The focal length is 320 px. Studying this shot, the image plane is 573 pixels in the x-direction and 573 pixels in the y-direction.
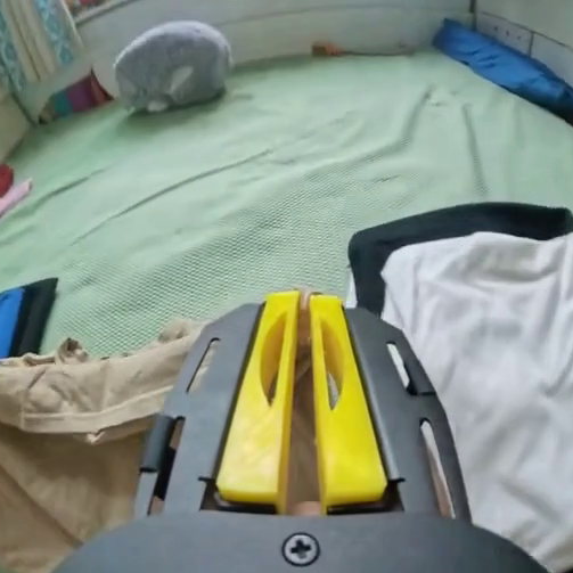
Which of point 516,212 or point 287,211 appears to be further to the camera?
point 287,211

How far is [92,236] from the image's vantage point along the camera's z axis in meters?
0.649

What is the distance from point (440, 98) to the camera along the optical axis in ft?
2.660

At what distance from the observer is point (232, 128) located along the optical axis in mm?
882

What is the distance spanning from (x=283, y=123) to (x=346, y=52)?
80.0 cm

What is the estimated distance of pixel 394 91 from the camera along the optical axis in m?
0.874

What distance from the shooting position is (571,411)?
0.205 meters

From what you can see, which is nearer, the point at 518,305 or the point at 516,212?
the point at 518,305

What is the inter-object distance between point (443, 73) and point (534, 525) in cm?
134.3

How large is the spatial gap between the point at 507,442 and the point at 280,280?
14.27 inches

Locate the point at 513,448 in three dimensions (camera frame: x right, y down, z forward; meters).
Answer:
(0.185, 0.132, 0.197)

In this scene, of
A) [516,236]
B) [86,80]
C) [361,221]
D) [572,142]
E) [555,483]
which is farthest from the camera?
[86,80]

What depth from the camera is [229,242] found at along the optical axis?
0.546 m

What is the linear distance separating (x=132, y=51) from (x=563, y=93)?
1434 mm

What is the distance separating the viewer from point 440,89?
2.815 feet

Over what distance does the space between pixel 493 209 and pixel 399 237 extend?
12.5 centimetres

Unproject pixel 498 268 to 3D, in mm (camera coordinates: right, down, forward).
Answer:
(219, -22, 285)

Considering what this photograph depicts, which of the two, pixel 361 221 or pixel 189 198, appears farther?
pixel 189 198

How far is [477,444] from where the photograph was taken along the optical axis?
20.7 centimetres

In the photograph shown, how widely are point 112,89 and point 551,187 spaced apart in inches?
72.80

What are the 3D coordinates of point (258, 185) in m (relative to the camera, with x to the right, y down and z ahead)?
(-0.060, -0.209, 0.639)

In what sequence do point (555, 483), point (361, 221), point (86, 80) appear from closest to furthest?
1. point (555, 483)
2. point (361, 221)
3. point (86, 80)

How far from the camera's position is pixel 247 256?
52.9 cm
